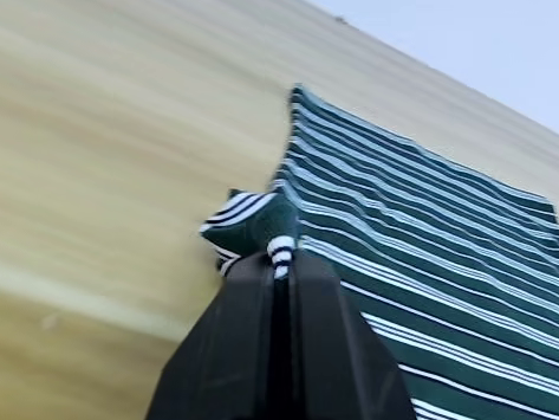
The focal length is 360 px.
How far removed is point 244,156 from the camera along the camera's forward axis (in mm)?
229

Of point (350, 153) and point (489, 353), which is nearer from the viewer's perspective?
point (489, 353)

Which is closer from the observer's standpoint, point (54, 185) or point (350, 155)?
point (54, 185)

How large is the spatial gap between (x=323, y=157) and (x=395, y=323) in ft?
0.429

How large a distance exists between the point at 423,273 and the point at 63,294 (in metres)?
0.179

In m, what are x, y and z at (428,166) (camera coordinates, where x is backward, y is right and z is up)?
(-0.336, 0.137, 0.040)

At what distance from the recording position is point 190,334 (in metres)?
0.069

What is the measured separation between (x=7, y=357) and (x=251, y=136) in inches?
7.36

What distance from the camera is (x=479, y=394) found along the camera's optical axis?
16.0cm

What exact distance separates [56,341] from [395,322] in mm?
138

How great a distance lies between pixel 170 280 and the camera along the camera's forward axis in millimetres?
142

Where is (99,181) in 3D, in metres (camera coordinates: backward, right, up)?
(-0.163, -0.083, 0.013)

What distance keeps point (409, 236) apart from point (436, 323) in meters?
0.064

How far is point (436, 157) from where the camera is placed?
353mm

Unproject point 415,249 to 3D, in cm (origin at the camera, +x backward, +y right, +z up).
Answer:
(-22.2, 8.4, -2.4)

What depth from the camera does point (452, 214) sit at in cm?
28.1

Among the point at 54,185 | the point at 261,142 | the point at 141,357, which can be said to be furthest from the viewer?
the point at 261,142

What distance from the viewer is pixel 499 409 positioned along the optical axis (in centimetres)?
15.8

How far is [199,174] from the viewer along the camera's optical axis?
0.649ft

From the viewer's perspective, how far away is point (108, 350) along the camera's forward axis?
113mm

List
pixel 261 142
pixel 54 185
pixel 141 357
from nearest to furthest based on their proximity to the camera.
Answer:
pixel 141 357, pixel 54 185, pixel 261 142

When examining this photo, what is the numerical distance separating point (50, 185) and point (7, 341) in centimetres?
7.1

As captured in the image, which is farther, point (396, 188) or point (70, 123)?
point (396, 188)
